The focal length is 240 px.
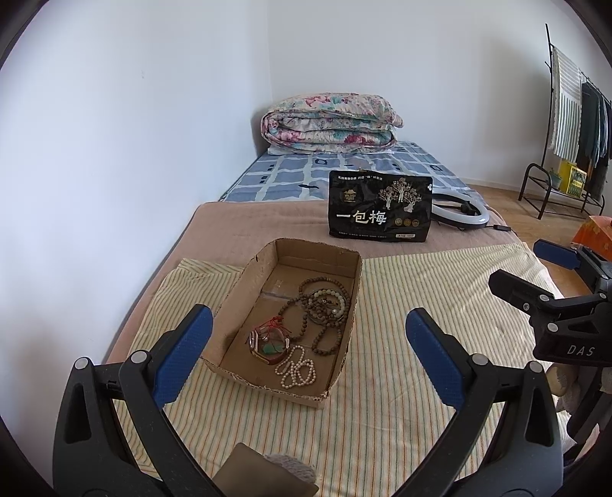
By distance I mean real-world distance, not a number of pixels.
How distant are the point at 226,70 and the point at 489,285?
3.372 feet

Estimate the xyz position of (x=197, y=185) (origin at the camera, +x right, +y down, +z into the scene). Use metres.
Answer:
(-0.335, -0.170, 0.653)

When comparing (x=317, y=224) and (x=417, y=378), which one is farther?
(x=317, y=224)

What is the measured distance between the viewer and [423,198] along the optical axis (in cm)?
47.1

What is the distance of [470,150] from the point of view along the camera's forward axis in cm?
147.8

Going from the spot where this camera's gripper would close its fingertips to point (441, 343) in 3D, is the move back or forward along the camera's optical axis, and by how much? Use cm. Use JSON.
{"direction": "back", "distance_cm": 5.6}

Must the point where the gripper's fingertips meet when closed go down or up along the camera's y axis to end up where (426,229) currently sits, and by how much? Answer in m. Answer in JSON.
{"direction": "up", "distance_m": 0.061}

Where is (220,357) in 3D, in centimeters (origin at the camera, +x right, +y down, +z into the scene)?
(-12.2, 16.5, 28.8)

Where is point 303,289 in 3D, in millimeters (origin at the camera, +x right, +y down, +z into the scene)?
(-6, 84, 404)

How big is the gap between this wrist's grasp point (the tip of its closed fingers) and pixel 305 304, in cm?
24.4

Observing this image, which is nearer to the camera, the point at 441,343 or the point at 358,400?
the point at 441,343

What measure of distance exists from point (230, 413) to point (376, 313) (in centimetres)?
26.6

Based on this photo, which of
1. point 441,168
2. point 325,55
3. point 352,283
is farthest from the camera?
point 325,55

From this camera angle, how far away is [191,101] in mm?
551

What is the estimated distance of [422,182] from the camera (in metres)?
0.461

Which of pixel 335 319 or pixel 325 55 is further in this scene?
pixel 325 55

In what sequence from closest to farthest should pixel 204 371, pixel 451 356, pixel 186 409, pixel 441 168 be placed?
1. pixel 451 356
2. pixel 186 409
3. pixel 204 371
4. pixel 441 168

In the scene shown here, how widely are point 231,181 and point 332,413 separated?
885mm

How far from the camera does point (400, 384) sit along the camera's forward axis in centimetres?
25.6

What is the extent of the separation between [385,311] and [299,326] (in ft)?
0.463

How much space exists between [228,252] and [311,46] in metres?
1.515

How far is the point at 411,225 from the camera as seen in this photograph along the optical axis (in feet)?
1.597

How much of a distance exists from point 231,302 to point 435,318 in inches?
12.78

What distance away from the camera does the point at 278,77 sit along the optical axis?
133.9cm

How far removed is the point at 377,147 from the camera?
115.6cm

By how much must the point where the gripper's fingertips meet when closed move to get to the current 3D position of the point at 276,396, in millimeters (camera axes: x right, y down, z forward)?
(-36, 150, 105)

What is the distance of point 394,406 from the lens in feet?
0.757
